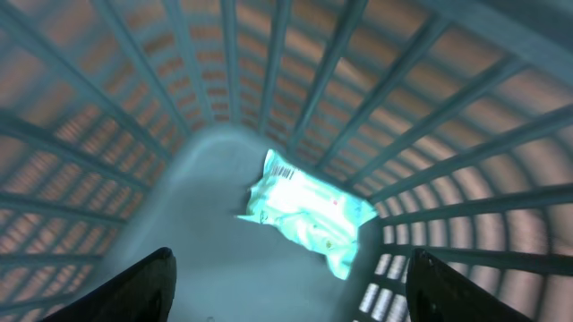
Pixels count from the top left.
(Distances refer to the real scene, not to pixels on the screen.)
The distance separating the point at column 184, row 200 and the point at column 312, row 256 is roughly 14.2 centimetres.
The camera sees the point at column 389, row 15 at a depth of 12.7 centimetres.
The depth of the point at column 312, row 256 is 29.8 centimetres.
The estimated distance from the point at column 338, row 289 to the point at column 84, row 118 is 26.0 centimetres.
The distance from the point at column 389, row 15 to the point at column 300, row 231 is 20.2 centimetres.
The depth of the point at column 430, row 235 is 22.6 centimetres.
